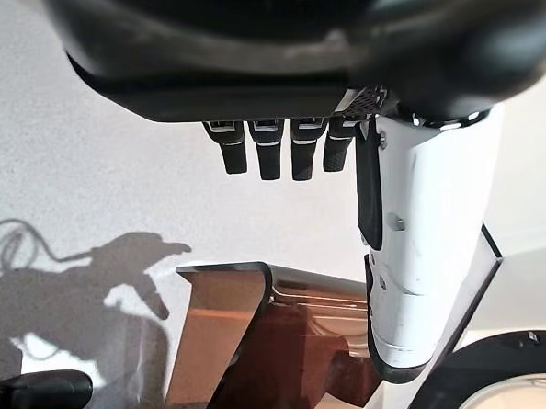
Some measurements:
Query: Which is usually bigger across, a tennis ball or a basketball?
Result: A basketball is usually much bigger across than a tennis ball.
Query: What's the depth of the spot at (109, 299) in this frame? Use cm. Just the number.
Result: 50.2
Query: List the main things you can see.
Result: Robot hand, brown translucent bin, shadow, pale surface
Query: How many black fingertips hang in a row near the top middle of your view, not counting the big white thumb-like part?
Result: Four fingertips
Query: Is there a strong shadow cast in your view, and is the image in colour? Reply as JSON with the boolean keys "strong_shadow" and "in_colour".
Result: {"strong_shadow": true, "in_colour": true}
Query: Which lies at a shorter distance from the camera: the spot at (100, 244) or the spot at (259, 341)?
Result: spot at (259, 341)
